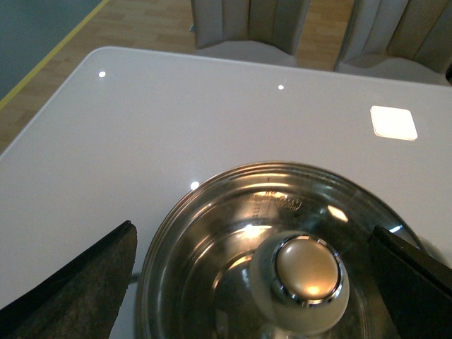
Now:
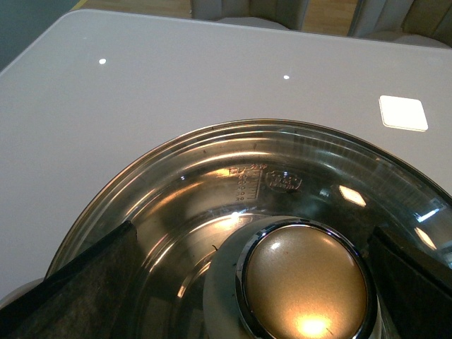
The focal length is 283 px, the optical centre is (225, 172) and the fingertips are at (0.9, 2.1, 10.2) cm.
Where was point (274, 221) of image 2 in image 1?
[288, 235]
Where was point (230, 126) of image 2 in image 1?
[251, 166]
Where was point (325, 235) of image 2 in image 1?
[317, 243]
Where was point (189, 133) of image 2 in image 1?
[224, 172]
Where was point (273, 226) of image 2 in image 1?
[288, 238]
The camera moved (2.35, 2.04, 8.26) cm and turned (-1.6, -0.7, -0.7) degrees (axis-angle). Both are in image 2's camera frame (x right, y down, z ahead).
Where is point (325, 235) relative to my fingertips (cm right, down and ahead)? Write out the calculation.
Same point in image 1: (317, 243)
Lens distortion: small
With the camera's turn undone = (317, 243) rotated by (1.6, 0.7, 0.7) degrees = (319, 236)
Shift in x = 319 - 325 = -6 px, too small to triangulate
Estimated depth ≈ 9.5 cm
Right of the camera = (x - centre x) * depth / focal length = (325 - 225) * 9.5 / 283 = 3.4 cm
Down from the camera = (y - centre y) * depth / focal length = (235 - 172) * 9.5 / 283 = 2.1 cm
From the fingertips = (right, down, depth) - fingertips = (3.4, 2.1, 9.5) - (0.9, 2.1, 10.2) = (2.5, 0.0, -0.7) cm
Between the fingers? maybe
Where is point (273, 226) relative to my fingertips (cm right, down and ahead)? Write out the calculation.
Same point in image 1: (288, 238)
Lens distortion: small, but the parallax is too slight for a reliable depth
Estimated depth ≈ 9.7 cm
Right of the camera = (x - centre x) * depth / focal length = (273 - 225) * 9.7 / 283 = 1.6 cm
Down from the camera = (y - centre y) * depth / focal length = (226 - 172) * 9.7 / 283 = 1.9 cm
From the fingertips = (right, down, depth) - fingertips = (1.6, 1.9, 9.7) - (0.9, 2.1, 10.2) = (0.7, -0.2, -0.5) cm
Between the fingers? yes
